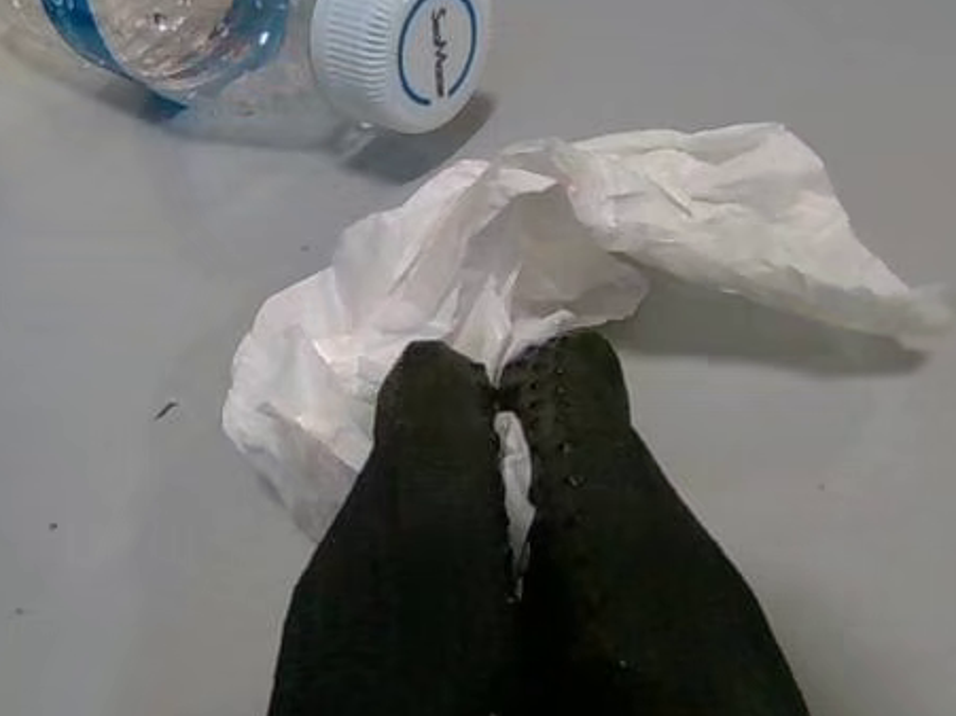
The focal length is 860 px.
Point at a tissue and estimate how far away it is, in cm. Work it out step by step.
Location: (528, 246)
Endpoints: (225, 403), (837, 200)
Apparent span = √((837 − 225)² + (403 − 200)²) = 645 px
True span ≈ 8.5 cm
Depth = focal length × true span / apparent span = 860 × 8.5 / 645 = 11.3 cm
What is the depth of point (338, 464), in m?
0.102
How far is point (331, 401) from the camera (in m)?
0.108
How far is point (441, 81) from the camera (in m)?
0.158
